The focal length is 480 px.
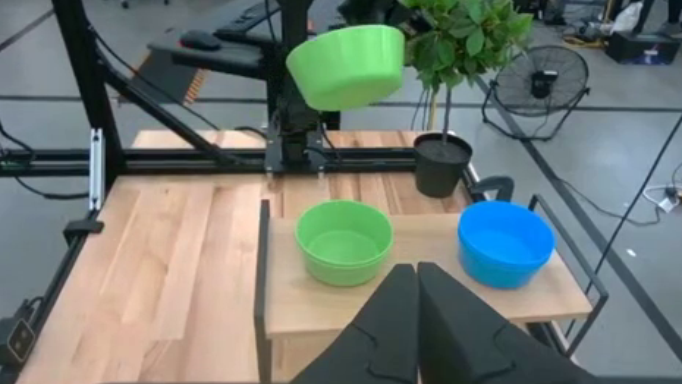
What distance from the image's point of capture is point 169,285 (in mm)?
752

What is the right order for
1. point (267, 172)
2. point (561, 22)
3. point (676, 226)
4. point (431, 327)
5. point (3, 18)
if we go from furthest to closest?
point (561, 22), point (3, 18), point (676, 226), point (267, 172), point (431, 327)

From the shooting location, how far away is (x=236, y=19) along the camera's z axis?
1.508 m

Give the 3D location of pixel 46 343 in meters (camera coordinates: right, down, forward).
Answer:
(-0.398, 0.206, 0.661)

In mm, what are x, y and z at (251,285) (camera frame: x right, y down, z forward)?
(-140, 148, 759)

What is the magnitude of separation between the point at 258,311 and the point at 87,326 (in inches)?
13.11

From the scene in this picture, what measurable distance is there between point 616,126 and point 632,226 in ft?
3.529

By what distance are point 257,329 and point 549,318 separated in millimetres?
340

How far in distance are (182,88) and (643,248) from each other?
277.7 cm

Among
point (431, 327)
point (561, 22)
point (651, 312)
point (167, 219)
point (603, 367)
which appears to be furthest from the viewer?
point (561, 22)

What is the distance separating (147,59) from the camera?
338.7 centimetres

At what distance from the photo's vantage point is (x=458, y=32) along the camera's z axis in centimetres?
71.8

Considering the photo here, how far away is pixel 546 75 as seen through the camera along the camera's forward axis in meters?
2.700

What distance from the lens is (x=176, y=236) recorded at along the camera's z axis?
33.13 inches

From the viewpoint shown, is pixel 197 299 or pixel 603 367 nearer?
pixel 197 299

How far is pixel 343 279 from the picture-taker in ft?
1.825

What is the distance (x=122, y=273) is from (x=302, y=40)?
487mm

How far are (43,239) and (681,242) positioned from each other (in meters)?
2.805

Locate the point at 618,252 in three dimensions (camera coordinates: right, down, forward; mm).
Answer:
(1261, 277, 2069)

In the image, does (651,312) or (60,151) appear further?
(651,312)

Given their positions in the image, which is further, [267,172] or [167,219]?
[267,172]

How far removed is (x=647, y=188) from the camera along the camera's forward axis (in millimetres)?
2504

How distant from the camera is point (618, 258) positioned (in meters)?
2.042
